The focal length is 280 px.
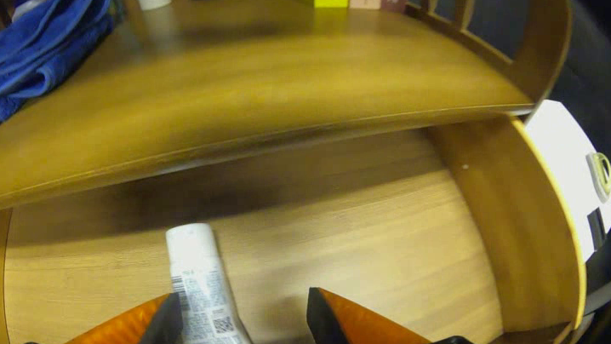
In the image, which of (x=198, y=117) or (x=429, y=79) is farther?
(x=429, y=79)

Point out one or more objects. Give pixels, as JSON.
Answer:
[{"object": "white tube", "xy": [208, 306]}, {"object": "open drawer", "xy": [374, 229]}, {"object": "blue towel", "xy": [29, 54]}]

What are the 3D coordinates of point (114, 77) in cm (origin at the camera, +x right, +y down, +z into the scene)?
(-12.4, -7.8, 14.6)

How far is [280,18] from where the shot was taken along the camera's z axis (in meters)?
0.213

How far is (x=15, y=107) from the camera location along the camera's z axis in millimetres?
122

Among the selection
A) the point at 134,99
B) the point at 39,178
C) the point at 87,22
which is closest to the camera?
the point at 39,178

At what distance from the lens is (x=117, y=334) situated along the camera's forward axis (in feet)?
0.247

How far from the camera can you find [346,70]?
155 mm

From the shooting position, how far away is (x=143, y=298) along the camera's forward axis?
0.498 feet

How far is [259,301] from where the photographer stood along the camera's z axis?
16.9 centimetres

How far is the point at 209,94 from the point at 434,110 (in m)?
0.121

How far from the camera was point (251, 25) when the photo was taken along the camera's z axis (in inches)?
7.90

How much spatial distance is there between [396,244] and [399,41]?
185 mm

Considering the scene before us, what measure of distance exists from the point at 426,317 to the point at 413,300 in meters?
0.022

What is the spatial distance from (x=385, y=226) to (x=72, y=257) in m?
0.256

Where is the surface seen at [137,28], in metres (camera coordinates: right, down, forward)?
(-0.162, -0.180, 0.216)

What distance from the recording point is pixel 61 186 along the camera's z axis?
0.096m

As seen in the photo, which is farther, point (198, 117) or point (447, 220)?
point (447, 220)
